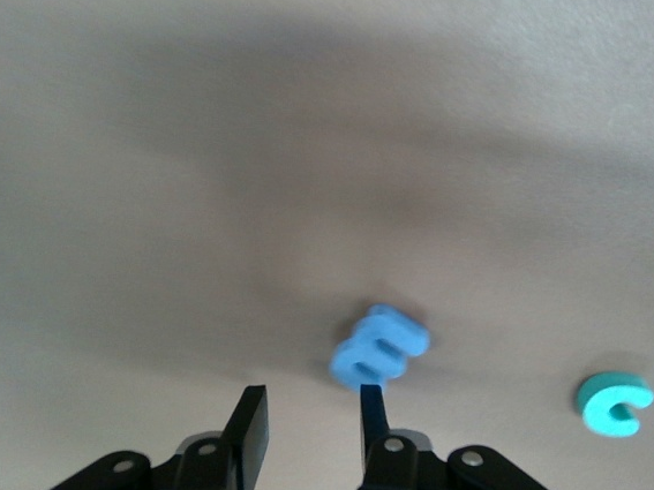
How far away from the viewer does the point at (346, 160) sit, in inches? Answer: 5.6 inches
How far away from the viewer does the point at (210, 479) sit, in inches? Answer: 4.0 inches
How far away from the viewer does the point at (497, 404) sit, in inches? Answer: 6.9 inches
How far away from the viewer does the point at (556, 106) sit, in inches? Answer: 4.9 inches
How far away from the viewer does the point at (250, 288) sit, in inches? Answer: 6.7 inches
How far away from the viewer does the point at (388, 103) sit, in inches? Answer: 5.2 inches
